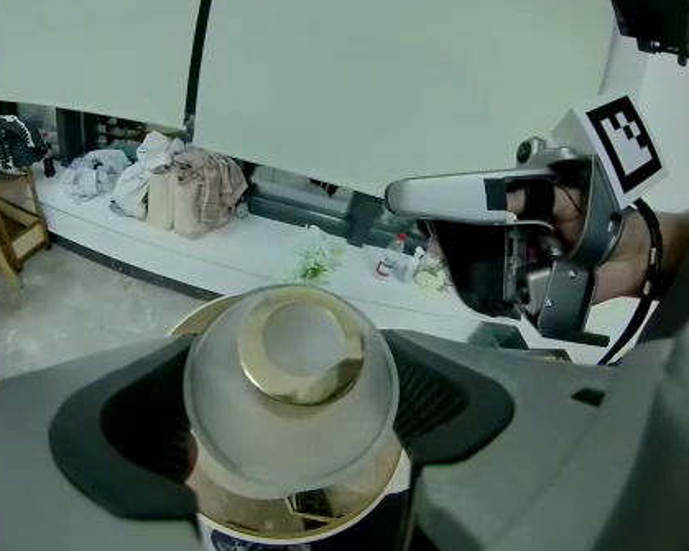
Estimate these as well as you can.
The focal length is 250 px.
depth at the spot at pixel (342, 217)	51.1 inches
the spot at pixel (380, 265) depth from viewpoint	41.7 inches
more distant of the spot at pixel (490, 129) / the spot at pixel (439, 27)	the spot at pixel (490, 129)
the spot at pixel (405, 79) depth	28.9 inches
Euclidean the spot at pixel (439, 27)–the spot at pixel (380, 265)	37.4 inches
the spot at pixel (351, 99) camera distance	30.1 inches
